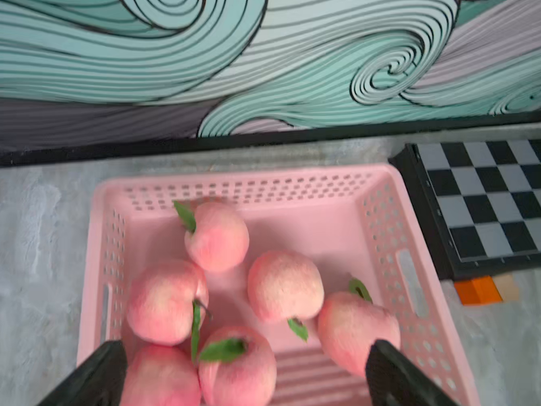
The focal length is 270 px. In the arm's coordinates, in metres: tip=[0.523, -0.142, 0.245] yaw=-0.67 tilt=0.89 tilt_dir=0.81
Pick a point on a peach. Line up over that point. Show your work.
Peach: pixel (238, 382)
Going straight down, the gripper lands at: (223, 335)
Error right in the picture ≈ 0.014 m
Error up in the picture ≈ -0.034 m
Picture right, in the arm's axes = (cos(yaw), sin(yaw)) = (cos(-0.67), sin(-0.67)) = (0.784, -0.621)
Picture up, in the arm's axes = (-sin(yaw), cos(yaw)) = (0.621, 0.784)
Move = error right × picture right + error up × picture up = 0.014 × (0.784, -0.621) + (-0.034) × (0.621, 0.784) = (-0.010, -0.035) m
Target = tip + move = (0.523, -0.142) + (-0.010, -0.035) = (0.513, -0.177) m
Length of the move = √((-0.010)² + (-0.035)²) = 0.036 m
Lined up to begin with (within 0.02 m)? 0.036 ≥ 0.02, so no
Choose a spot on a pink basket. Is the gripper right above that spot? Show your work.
Pink basket: pixel (333, 213)
Going straight down, the gripper lands at: (223, 335)
Error right in the picture ≈ 0.156 m
Error up in the picture ≈ 0.146 m
Picture right, in the arm's axes = (cos(yaw), sin(yaw)) = (cos(-0.67), sin(-0.67)) = (0.784, -0.621)
Picture up, in the arm's axes = (-sin(yaw), cos(yaw)) = (0.621, 0.784)
Move = error right × picture right + error up × picture up = 0.156 × (0.784, -0.621) + 0.146 × (0.621, 0.784) = (0.213, 0.018) m
Target = tip + move = (0.523, -0.142) + (0.213, 0.018) = (0.736, -0.124) m
Length of the move = √(0.213² + 0.018²) = 0.214 m
Lined up (within 0.02 m)? 0.214 ≥ 0.02, so no
